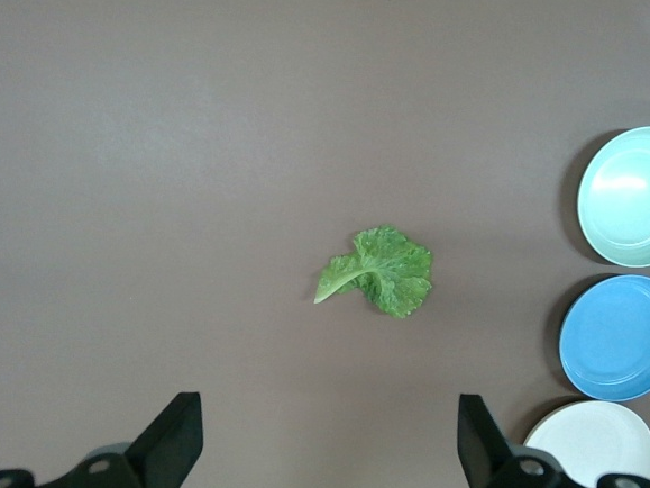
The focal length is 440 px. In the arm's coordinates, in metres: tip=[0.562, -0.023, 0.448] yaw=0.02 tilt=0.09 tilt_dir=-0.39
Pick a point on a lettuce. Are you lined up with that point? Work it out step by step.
Lettuce: pixel (378, 272)
Going straight down, the gripper lands at: (323, 259)
Offset right in the picture ≈ 0.075 m
Offset up in the picture ≈ -0.017 m
Picture right, in the arm's axes = (cos(yaw), sin(yaw)) = (cos(0.02), sin(0.02)) = (1.000, 0.020)
Picture up, in the arm's axes = (-sin(yaw), cos(yaw)) = (-0.020, 1.000)
Move = offset right · picture right + offset up · picture up = 0.075 · (1.000, 0.020) + (-0.017) · (-0.020, 1.000) = (0.075, -0.016) m
Goal = tip + move = (0.562, -0.023) + (0.075, -0.016) = (0.637, -0.039) m
Length of the move = √(0.075² + (-0.016)²) = 0.077 m
Lined up (within 0.02 m)? 0.077 ≥ 0.02, so no
